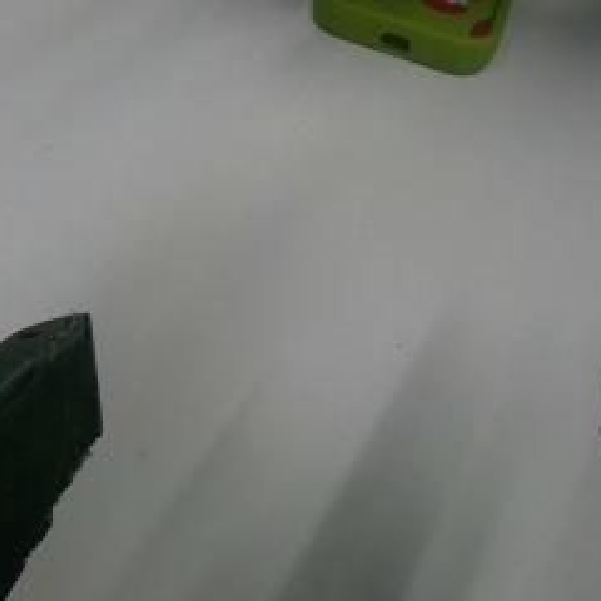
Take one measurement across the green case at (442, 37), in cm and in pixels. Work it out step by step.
True size ≈ 6.5 cm
Opposite edges: (334, 37), (502, 37)
Size in the image = 502 − 334 = 168 px
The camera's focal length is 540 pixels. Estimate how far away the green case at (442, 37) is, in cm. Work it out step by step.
Depth = focal length × true size ÷ size in the image = 540 × 6.5 ÷ 168 = 20.9 cm
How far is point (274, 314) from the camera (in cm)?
15.1
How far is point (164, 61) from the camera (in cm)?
19.9
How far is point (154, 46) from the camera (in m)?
0.20
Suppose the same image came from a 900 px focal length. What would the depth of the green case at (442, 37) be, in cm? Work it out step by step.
Depth = focal length × true size ÷ size in the image = 900 × 6.5 ÷ 168 = 34.8 cm
